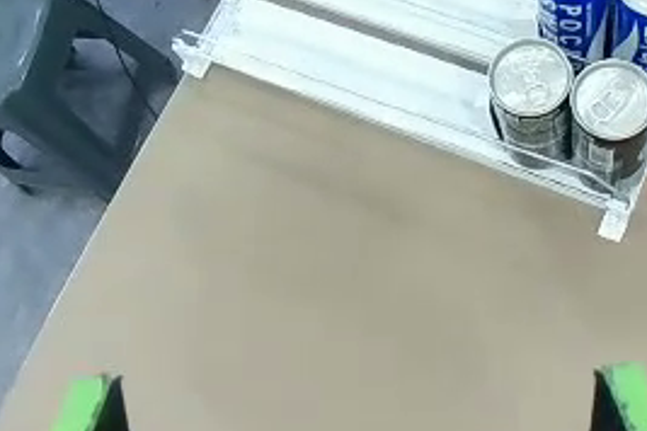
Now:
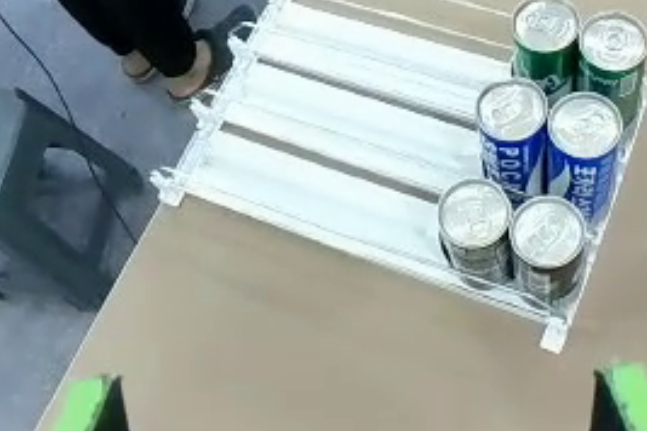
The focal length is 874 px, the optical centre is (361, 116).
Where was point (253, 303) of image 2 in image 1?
[283, 182]
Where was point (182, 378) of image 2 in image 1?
[205, 264]
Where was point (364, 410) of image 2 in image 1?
[403, 300]
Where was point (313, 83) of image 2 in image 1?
out of view
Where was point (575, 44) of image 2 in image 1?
out of view
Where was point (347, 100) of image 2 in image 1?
out of view
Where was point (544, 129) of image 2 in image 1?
out of view
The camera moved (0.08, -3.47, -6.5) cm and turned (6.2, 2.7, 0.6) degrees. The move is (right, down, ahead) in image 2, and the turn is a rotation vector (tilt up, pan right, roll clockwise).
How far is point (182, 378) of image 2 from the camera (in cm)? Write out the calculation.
Match in image 1: (205, 264)
Lens distortion: too large to triangulate
Depth: about 69.8 cm
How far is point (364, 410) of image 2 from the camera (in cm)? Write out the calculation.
Match in image 1: (403, 300)
Lens distortion: too large to triangulate
Depth: about 66.0 cm
